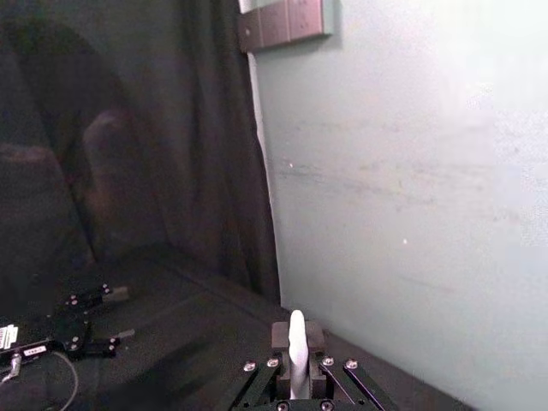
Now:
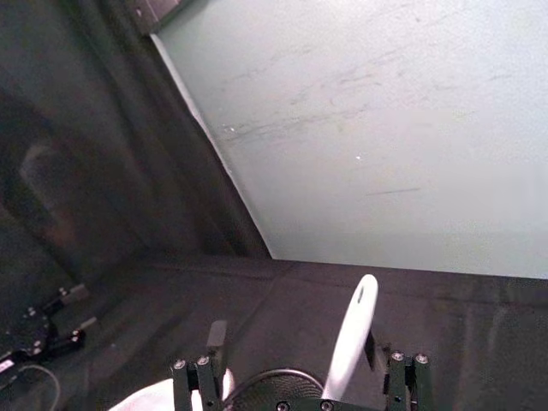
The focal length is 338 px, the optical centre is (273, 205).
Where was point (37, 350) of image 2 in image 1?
[74, 346]
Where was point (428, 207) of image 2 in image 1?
[455, 313]
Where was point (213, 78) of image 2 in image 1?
[293, 114]
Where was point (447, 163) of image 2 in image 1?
[491, 283]
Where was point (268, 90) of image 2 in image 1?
[342, 147]
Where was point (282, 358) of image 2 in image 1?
out of view
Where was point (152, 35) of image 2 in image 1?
[250, 54]
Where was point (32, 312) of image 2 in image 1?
[74, 301]
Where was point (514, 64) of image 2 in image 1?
out of view
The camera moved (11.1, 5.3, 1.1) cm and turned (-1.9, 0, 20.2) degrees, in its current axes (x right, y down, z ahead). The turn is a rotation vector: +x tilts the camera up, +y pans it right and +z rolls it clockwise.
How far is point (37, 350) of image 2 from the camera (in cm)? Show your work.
In image 1: (74, 346)
Lens distortion: small
Without the rotation = (74, 346) rotated by (1.9, 0, -20.2) degrees = (135, 392)
Disparity in x = 135 - 37 = 98 px
Pixels from centre = 135 - 273 = -138 px
Depth = (focal length * move right - pixels from centre * move ahead) / disparity = (338 * 11.1 - (-138) * 1.1) / 98 = (3751.8 - (-151.8)) / 98 = 3903.6 / 98 = 39.8 cm
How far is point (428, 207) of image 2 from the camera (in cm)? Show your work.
In image 1: (455, 313)
Lens distortion: small
Without the rotation = (455, 313) rotated by (1.9, 0, -20.2) degrees = (478, 232)
Disparity in x = 478 - 428 = 50 px
Pixels from centre = 478 - 273 = 205 px
Depth = (focal length * move right - pixels from centre * move ahead) / disparity = (338 * 11.1 - 205 * 1.1) / 50 = (3751.8 - 225.5) / 50 = 3526.3 / 50 = 70.5 cm
